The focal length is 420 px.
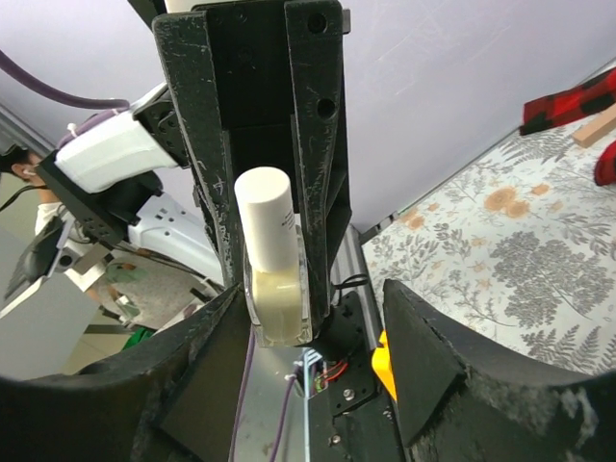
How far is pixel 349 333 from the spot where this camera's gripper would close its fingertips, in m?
0.443

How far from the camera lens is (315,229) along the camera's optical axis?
172 mm

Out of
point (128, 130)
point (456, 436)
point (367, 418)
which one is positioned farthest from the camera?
point (367, 418)

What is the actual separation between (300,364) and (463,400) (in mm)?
609

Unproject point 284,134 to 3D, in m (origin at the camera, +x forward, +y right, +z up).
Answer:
(0.176, -0.010, 0.041)

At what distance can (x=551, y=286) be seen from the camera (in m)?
0.434

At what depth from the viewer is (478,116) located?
73.7 centimetres

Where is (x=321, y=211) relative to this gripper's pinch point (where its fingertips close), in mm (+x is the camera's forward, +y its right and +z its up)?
(22, 3, 28)

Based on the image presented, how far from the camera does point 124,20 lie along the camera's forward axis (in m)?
0.652

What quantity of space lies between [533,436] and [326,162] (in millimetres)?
129

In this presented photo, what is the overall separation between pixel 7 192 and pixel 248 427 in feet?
2.020

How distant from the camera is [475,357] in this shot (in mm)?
77

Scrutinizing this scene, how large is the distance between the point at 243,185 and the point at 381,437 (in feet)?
1.401

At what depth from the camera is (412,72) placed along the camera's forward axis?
0.697 m

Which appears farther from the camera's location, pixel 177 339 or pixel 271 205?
pixel 271 205

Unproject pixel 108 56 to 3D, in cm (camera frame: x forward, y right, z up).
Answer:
(67.8, -32.2, 28.2)

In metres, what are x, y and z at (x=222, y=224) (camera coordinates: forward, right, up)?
(0.161, -0.033, 0.002)

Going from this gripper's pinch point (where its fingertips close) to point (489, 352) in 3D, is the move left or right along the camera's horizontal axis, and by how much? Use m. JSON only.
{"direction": "right", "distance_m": 0.032}

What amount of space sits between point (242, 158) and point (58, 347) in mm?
2520

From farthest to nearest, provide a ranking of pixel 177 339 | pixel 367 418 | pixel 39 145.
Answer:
pixel 39 145
pixel 367 418
pixel 177 339

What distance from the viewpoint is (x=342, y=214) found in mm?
205

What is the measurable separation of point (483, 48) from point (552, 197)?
1.011ft

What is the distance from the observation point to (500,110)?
731 millimetres

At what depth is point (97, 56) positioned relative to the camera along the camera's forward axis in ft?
2.220

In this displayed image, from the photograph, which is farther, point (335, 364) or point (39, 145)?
point (39, 145)

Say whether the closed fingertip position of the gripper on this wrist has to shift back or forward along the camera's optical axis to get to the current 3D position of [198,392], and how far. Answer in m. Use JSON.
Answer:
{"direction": "back", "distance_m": 0.063}
